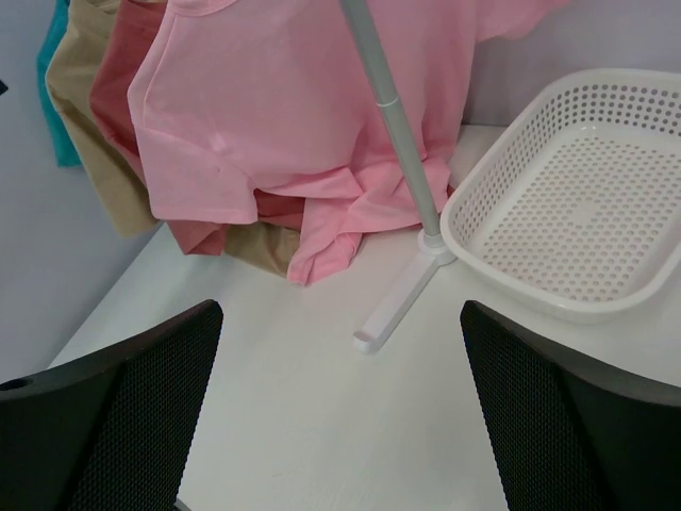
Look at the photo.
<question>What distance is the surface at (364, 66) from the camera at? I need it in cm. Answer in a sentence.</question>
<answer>The surface at (364, 66) lies at roughly 37.1 cm from the camera.</answer>
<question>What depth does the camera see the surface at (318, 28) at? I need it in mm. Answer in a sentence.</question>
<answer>Along the camera's viewing axis, the surface at (318, 28) is 433 mm out.</answer>
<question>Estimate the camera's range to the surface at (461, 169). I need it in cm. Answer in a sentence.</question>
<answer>The estimated depth of the surface at (461, 169) from the camera is 66.7 cm.</answer>
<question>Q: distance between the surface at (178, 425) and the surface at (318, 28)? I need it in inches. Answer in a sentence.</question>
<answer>The real-world distance between the surface at (178, 425) and the surface at (318, 28) is approximately 16.9 in.</answer>
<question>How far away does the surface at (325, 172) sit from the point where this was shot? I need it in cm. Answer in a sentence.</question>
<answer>From the viewpoint of this photo, the surface at (325, 172) is 62.6 cm away.</answer>
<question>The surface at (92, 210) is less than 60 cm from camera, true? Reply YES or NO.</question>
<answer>NO.</answer>
